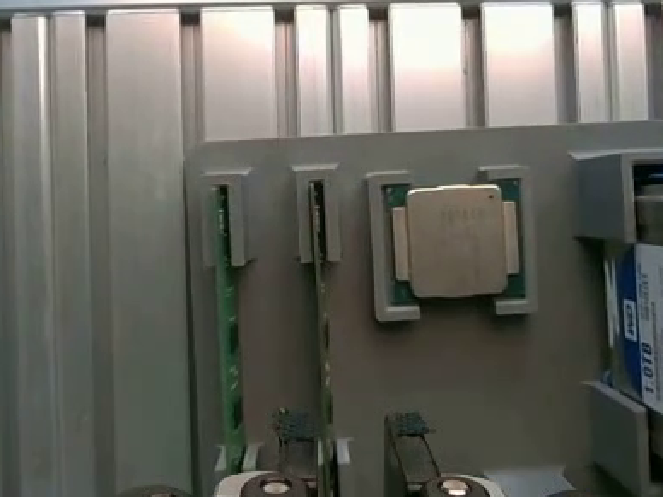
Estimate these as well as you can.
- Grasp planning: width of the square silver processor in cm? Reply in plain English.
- I'd put it at 3.8 centimeters.
